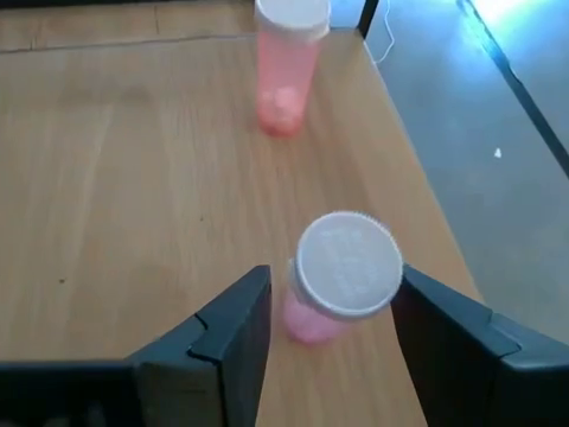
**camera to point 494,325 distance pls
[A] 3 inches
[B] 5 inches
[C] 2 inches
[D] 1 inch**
[A] 3 inches

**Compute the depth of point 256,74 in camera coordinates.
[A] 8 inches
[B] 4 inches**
[A] 8 inches

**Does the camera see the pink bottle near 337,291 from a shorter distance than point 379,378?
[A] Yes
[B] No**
[A] Yes

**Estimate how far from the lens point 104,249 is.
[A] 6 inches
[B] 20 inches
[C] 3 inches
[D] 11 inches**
[A] 6 inches

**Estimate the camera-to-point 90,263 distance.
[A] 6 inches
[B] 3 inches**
[A] 6 inches

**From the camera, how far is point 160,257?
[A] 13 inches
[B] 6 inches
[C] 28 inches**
[B] 6 inches

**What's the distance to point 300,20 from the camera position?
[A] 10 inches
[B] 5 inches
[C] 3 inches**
[B] 5 inches

